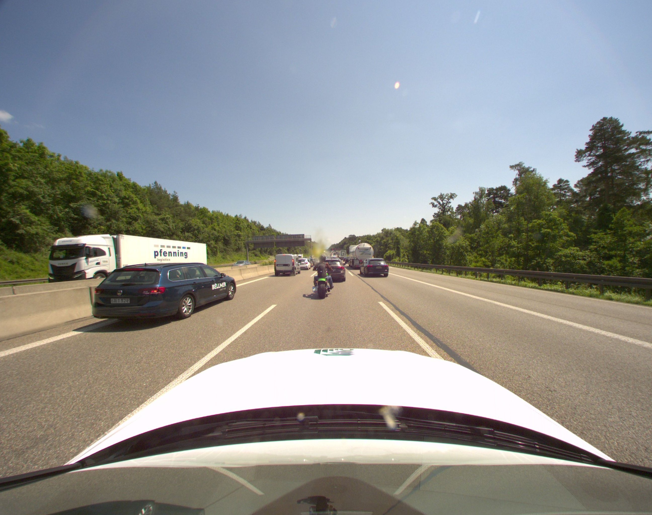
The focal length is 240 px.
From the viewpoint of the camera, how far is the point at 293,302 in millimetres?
8287

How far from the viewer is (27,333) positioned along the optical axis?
16.6ft

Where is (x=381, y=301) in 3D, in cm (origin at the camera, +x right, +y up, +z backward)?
(175, -153, -832)

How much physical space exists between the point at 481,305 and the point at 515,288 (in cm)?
575

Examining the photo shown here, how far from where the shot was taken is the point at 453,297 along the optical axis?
8891 mm

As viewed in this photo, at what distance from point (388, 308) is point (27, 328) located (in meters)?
8.31

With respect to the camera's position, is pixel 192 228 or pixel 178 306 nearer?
pixel 178 306

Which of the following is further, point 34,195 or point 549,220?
point 34,195

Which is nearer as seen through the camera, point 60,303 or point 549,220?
point 60,303

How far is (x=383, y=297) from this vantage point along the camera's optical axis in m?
9.32

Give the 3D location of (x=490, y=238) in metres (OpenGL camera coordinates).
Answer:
(20.81, 2.21, -31.76)

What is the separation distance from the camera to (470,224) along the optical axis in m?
49.7

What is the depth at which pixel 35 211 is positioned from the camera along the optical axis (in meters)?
32.8

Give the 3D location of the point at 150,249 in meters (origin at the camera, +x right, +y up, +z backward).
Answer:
(-17.27, 0.62, -23.41)

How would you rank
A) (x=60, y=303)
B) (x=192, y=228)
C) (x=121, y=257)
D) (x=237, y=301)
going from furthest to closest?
(x=192, y=228)
(x=121, y=257)
(x=237, y=301)
(x=60, y=303)

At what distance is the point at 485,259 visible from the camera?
2894 cm

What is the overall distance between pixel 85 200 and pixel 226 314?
45.6m

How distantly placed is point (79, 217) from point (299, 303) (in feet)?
148

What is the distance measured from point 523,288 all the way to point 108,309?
1493 cm

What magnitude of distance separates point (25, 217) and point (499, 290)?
1794 inches

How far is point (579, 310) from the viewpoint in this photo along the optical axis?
21.5ft

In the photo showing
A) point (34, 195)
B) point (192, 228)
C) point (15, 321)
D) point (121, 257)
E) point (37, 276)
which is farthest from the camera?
point (192, 228)

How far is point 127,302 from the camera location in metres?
5.19
